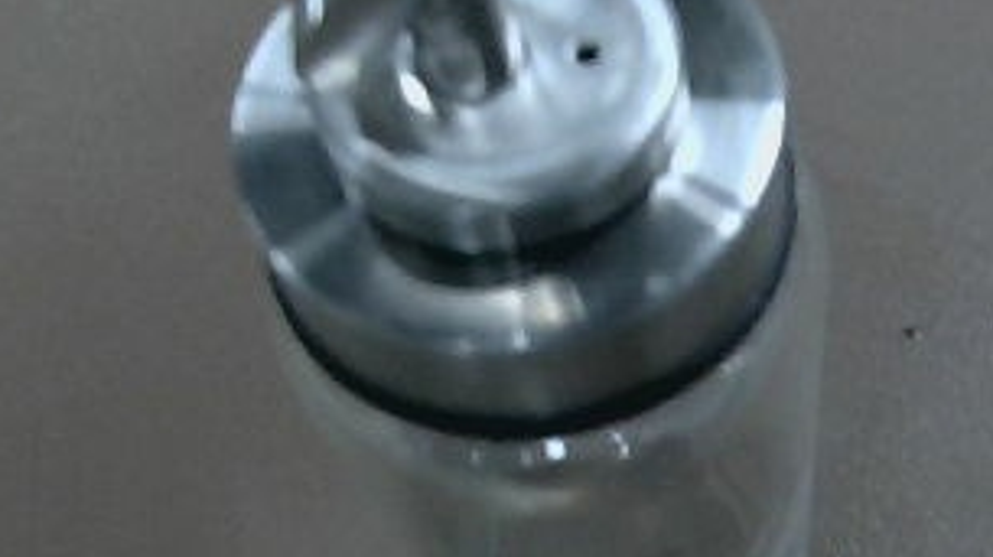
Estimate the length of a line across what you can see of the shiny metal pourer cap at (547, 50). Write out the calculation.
Physical size ≈ 4.9 cm
Edges: (264, 32), (781, 65)
Apparent size = √((781 − 264)² + (65 − 32)²) = 518 px
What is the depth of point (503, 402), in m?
0.140
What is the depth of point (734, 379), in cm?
15.0
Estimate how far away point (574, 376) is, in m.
0.138
